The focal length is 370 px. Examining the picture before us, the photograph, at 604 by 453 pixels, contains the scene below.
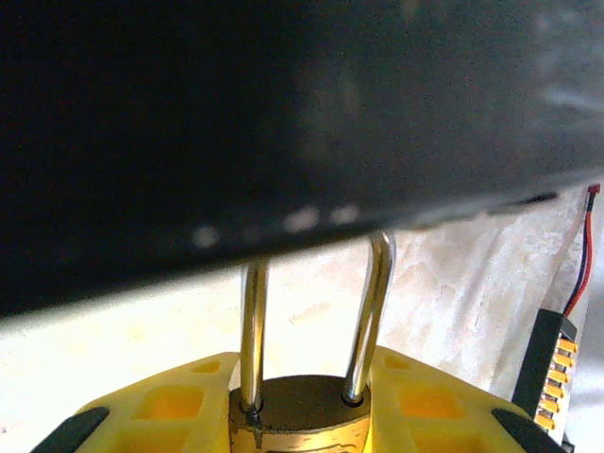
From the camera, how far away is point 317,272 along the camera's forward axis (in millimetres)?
143

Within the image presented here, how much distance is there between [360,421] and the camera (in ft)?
0.229

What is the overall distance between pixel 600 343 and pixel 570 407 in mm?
103

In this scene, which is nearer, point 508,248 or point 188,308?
point 188,308

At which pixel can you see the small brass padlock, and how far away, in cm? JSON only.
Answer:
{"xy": [300, 409], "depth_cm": 7.4}

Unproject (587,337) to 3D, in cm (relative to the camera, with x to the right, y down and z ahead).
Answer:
(41.0, 15.1, 51.5)

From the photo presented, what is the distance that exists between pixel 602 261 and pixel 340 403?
23.37 inches

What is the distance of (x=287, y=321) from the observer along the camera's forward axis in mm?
136

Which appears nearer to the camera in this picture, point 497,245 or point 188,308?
point 188,308

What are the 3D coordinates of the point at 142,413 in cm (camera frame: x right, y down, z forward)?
(-2.6, 3.1, 6.2)

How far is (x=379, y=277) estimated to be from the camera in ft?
0.242

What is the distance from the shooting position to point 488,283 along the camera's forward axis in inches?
9.84

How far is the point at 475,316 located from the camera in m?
0.244

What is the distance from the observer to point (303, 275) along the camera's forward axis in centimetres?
13.8

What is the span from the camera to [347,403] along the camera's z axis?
7.6 cm

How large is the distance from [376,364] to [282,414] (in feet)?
0.074

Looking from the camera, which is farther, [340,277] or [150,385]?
[340,277]
